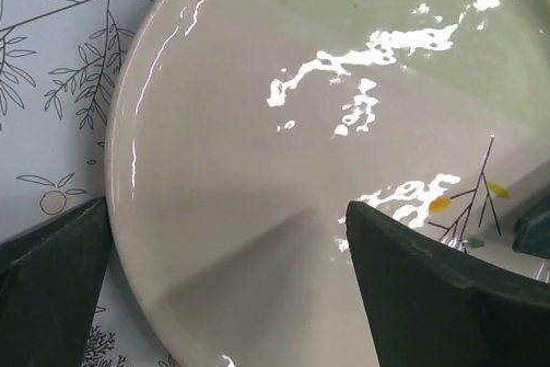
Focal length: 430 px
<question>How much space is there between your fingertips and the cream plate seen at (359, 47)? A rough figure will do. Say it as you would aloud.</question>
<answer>eighty-one millimetres</answer>
